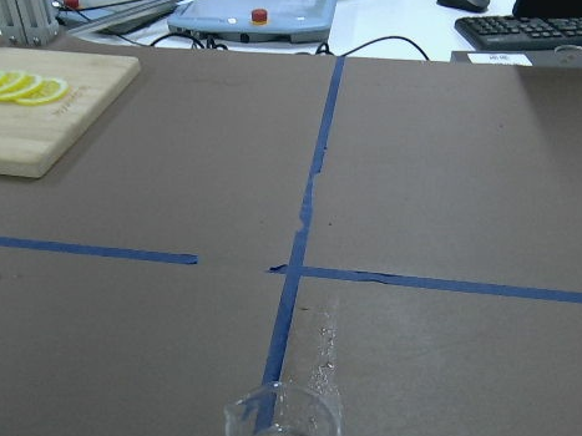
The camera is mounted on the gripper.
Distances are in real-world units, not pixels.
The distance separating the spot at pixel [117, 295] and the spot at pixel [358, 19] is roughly 90.8cm.
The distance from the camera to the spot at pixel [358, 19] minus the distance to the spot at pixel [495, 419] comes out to 82.9cm.
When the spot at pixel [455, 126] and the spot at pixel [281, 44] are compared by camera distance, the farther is the spot at pixel [281, 44].
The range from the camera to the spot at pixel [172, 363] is 34.6cm.
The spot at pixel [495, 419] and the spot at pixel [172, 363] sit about 18.9cm from each other.
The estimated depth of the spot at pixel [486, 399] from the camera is 32.8cm.
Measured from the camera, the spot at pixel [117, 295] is 39.2cm away.
